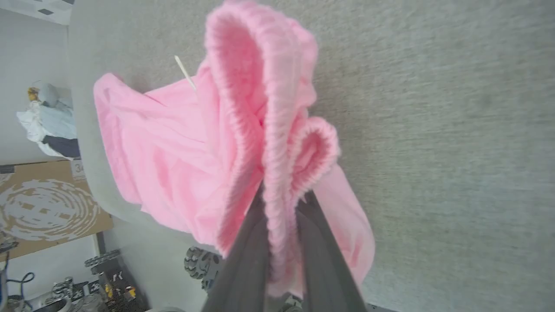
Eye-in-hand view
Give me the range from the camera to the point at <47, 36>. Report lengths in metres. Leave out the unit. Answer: 1.36
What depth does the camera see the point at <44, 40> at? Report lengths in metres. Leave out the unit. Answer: 1.35
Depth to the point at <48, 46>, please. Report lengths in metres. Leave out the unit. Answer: 1.37
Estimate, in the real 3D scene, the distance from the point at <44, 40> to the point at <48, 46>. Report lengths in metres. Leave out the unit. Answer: 0.04
